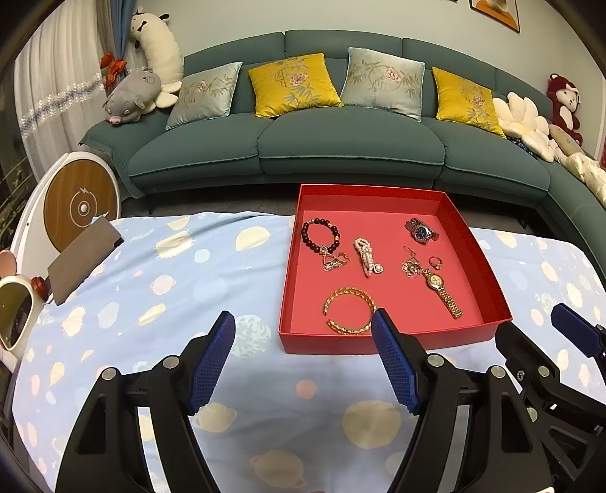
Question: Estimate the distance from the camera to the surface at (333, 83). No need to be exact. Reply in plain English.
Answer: That's 98 cm.

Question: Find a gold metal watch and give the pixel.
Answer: (441, 288)

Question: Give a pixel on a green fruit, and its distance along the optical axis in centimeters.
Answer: I can't tell, because I don't see any green fruit.

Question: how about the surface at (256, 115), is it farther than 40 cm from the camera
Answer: Yes.

